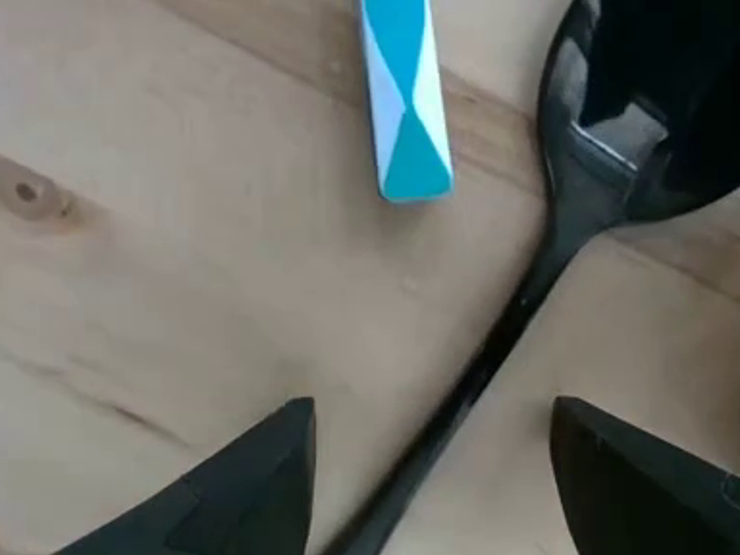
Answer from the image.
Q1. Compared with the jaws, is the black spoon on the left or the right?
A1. Right

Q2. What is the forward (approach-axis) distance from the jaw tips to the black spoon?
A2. Approximately 0.6 cm

